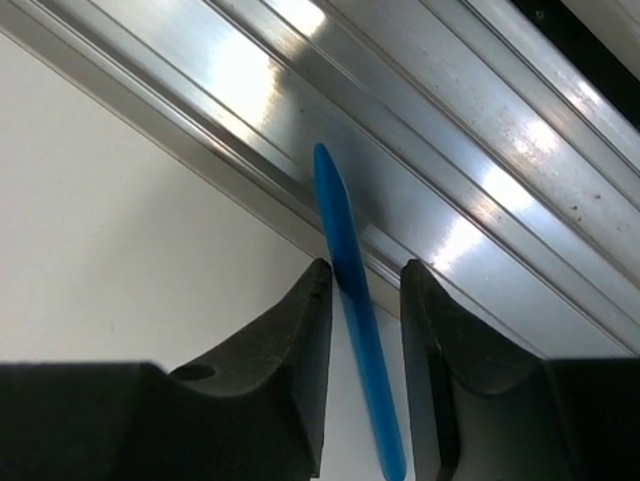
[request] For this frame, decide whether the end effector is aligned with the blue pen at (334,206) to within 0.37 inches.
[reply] No.
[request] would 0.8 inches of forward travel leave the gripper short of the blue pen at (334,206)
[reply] No.
